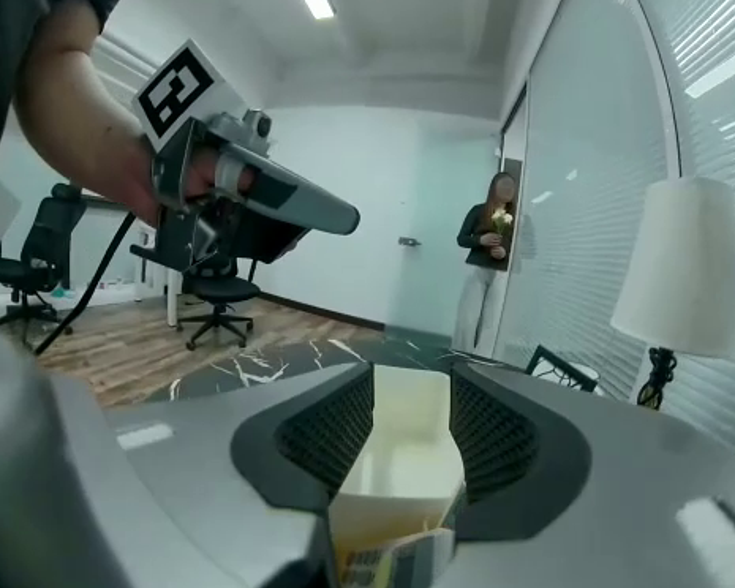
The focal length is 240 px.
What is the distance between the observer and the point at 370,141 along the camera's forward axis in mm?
2247

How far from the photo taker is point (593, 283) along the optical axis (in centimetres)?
50.6

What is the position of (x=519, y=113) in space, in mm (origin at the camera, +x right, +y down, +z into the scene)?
(1449, -1763, 1604)

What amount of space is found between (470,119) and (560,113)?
140.3cm

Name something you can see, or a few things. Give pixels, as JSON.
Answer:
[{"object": "remote", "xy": [388, 571]}]

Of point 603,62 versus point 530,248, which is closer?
point 603,62

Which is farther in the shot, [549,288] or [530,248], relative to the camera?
[530,248]

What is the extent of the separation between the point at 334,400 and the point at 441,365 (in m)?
0.454

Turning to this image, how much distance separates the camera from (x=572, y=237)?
0.644 meters

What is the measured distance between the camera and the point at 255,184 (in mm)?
144

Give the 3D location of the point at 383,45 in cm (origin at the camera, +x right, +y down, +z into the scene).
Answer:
(3.7, -297.7, 195.5)

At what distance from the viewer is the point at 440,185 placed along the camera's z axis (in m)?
2.097

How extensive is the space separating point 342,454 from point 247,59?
3661mm

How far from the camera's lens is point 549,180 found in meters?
0.883

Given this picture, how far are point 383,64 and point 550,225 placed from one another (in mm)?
2735

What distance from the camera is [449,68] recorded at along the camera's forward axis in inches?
69.90

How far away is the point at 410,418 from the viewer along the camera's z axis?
0.330 metres

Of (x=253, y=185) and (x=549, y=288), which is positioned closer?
(x=253, y=185)
